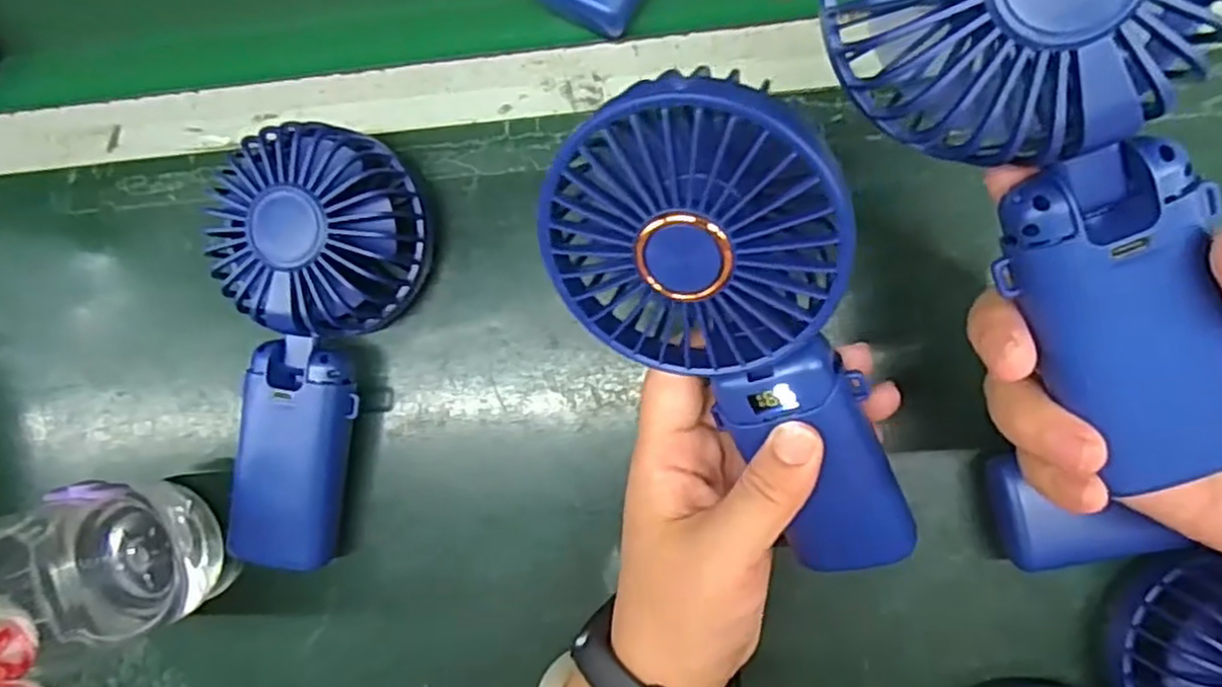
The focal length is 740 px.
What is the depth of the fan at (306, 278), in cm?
31.2
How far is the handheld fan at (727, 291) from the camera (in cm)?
24.0
